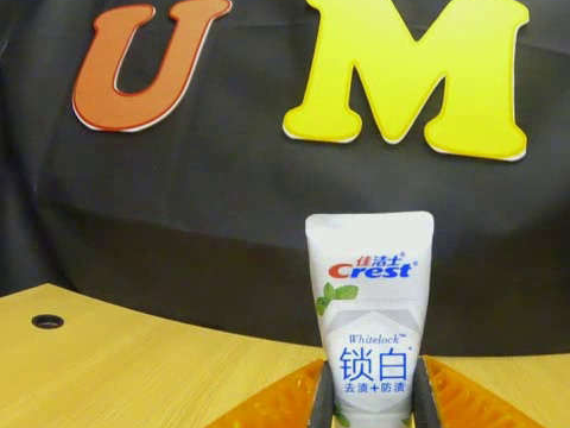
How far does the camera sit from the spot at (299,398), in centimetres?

The depth is 11.2 centimetres.

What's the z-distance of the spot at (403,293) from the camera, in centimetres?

Its depth is about 11.0 centimetres.

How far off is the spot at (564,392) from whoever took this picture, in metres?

0.337 metres, roughly.

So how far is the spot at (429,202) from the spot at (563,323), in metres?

It's about 0.325 metres.

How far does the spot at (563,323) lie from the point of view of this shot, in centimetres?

Depth: 45.6 centimetres.

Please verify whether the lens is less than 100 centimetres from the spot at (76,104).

yes

